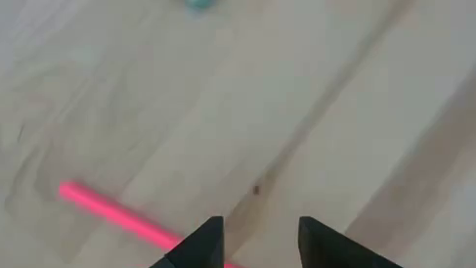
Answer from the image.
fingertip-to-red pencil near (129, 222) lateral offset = left by 6 cm
